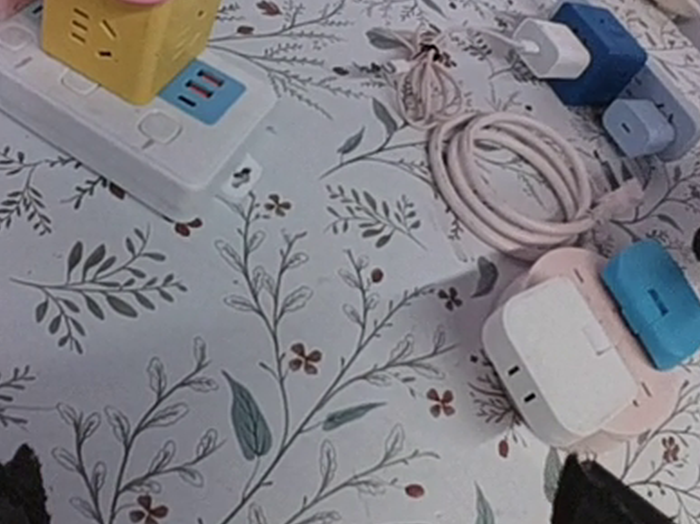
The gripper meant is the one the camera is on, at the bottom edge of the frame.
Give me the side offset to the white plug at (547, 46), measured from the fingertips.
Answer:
169 millimeters to the right.
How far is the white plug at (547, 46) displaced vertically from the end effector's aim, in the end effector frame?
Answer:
8 millimeters up.
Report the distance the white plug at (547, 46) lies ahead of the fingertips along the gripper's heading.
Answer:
About 335 millimeters.
